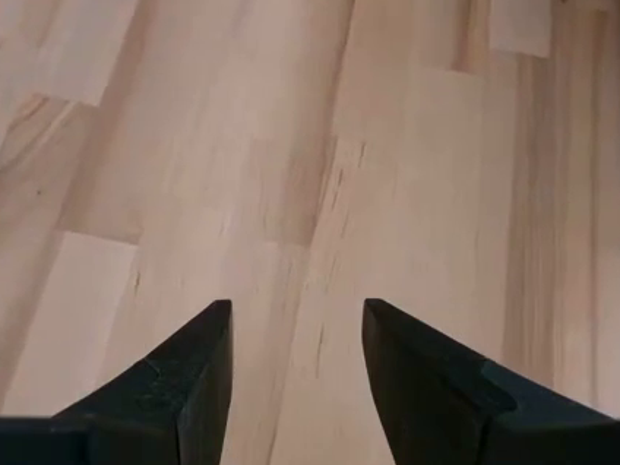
### Which is nearer to us in this shot, the point at 54,152 or the point at 464,89?
the point at 54,152

### In terms of distance to the camera, which is greater: the point at 167,125 or the point at 541,3?
the point at 541,3

### What distance is the point at 278,293 from the camera at?
25.5cm

### I'd like the distance from the camera to the point at 521,351.
26.7cm

### Work out how far the point at 171,206 is from the camera's viewpoint.
26.0cm

